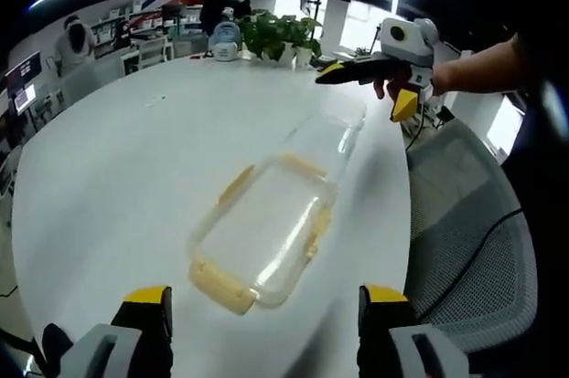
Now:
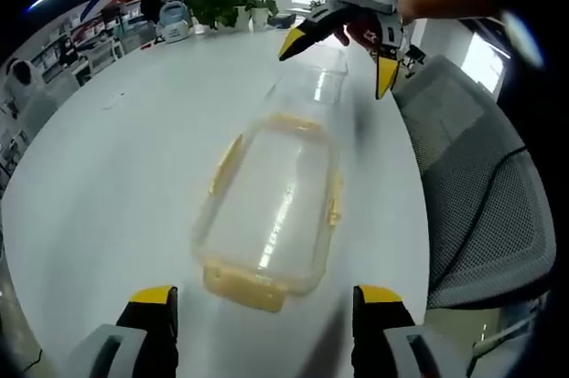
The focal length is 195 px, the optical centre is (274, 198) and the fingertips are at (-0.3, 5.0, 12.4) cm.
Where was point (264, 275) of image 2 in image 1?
[240, 280]
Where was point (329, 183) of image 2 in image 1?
[317, 220]
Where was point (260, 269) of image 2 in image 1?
[238, 275]
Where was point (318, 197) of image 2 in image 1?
[305, 232]
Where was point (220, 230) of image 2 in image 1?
[215, 236]
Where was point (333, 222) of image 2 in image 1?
[311, 253]
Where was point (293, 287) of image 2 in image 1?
[262, 297]
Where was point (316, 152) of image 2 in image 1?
[316, 194]
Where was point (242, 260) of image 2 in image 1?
[226, 264]
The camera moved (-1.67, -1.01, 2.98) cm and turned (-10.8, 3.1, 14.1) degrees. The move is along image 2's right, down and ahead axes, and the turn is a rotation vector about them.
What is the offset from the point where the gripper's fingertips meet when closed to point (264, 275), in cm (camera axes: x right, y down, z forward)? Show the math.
Match in image 1: (240, 280)
Lens distortion: too large to triangulate
Depth by eye ≈ 14.3 cm
Right of the camera ≈ -0.7 cm
Down from the camera ≈ 6.0 cm
From the fingertips = (right, down, depth) − fingertips = (-0.7, 6.0, 14.3) − (-0.3, 5.0, 12.4) = (-0.4, 1.0, 1.9) cm
Would closing now pinch that exact spot? no
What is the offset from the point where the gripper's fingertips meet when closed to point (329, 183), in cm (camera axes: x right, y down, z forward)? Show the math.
Match in image 1: (317, 220)
Lens distortion: small
Without the rotation = (317, 220) rotated by (10.8, -3.1, -14.1) degrees = (306, 174)
Parallax in x = 306 − 329 = -23 px
Pixels from centre = 306 − 274 = 32 px
Depth = (focal length × move right − pixels from centre × move ahead) ÷ parallax = (195 × (-1.67) − 32 × 2.98) ÷ (-23) = (-325.65 − 95.36) ÷ (-23) = -421.01 ÷ (-23) = 18.3 cm
Right of the camera ≈ 5.4 cm
Down from the camera ≈ -1.5 cm
From the fingertips = (right, down, depth) − fingertips = (5.4, -1.5, 18.3) − (-0.3, 5.0, 12.4) = (5.7, -6.5, 5.9) cm
Would closing now pinch that exact spot? no
